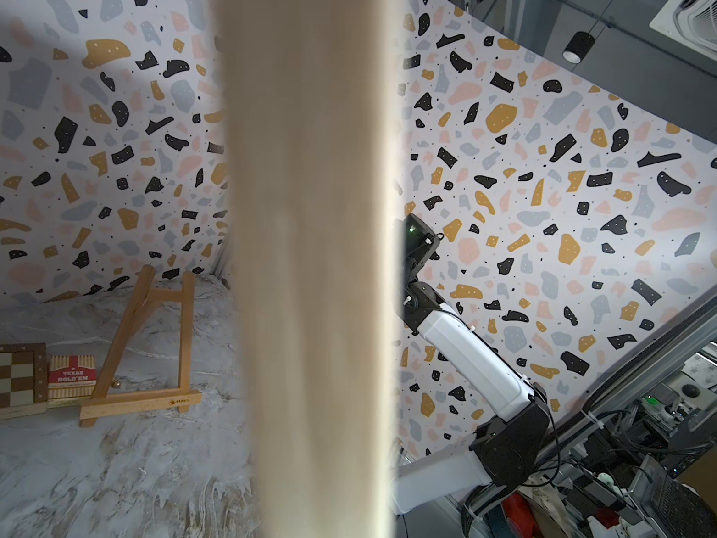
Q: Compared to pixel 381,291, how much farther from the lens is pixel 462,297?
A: 29.2 in
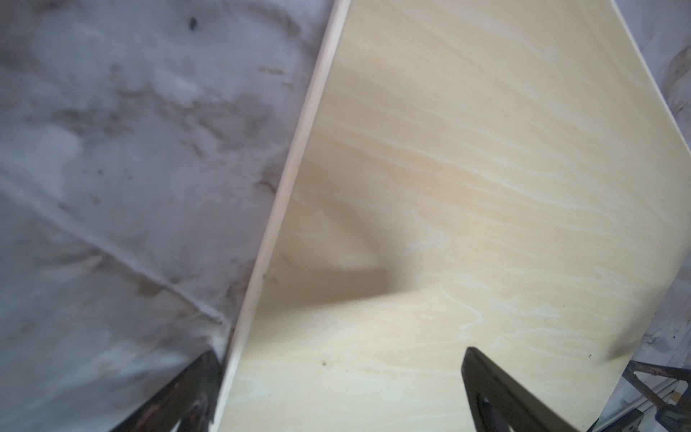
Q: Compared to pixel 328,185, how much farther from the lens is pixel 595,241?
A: 3.7 in
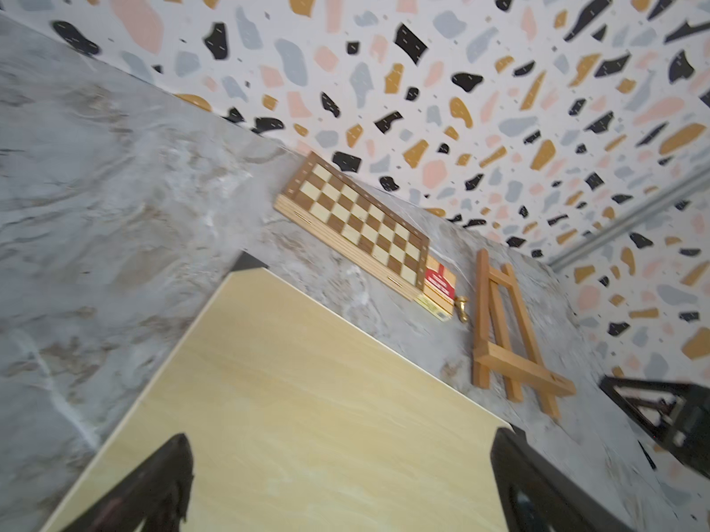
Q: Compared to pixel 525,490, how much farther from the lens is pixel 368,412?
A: 9.7 in
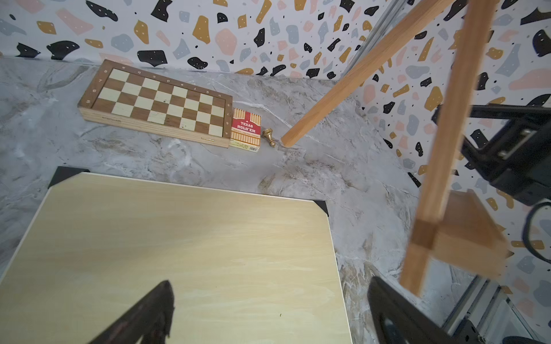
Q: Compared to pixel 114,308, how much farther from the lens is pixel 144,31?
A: 6.5 in
